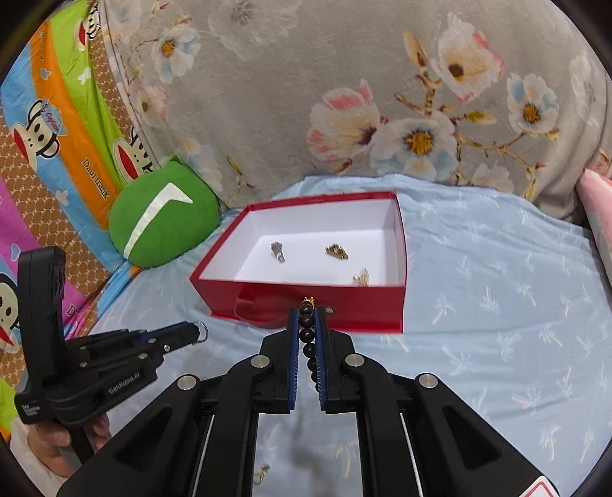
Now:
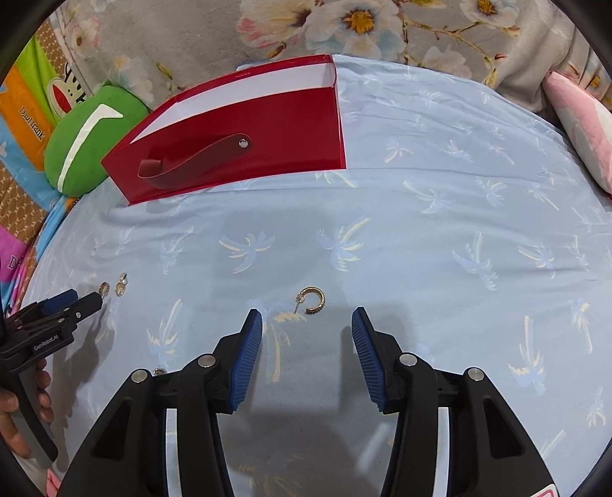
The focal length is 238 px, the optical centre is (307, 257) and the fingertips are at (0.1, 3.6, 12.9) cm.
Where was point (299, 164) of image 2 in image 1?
[368, 324]
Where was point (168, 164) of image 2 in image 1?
[261, 310]
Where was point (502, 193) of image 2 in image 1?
[515, 345]
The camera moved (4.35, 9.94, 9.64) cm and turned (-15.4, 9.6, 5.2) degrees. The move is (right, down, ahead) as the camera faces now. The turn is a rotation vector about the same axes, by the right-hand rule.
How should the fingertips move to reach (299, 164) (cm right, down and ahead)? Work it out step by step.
Match in image 1: (368, 324)
Lens distortion: too large to triangulate
Estimated depth ≈ 23.7 cm
Right of the camera ≈ -0.8 cm
Down from the camera ≈ -9.7 cm
Offset = (right, down, depth) - fingertips = (-0.8, -9.7, 23.7) - (0.1, 3.6, 12.9) = (-0.9, -13.3, 10.8) cm
Between the fingers? no
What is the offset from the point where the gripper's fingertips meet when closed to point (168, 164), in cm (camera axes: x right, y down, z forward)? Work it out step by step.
Match in image 1: (261, 310)
Lens distortion: too large to triangulate
Estimated depth ≈ 23.1 cm
Right of the camera ≈ -16.4 cm
Down from the camera ≈ -10.9 cm
Offset = (right, down, depth) - fingertips = (-16.4, -10.9, 23.1) - (0.1, 3.6, 12.9) = (-16.5, -14.5, 10.2) cm
Between the fingers? no
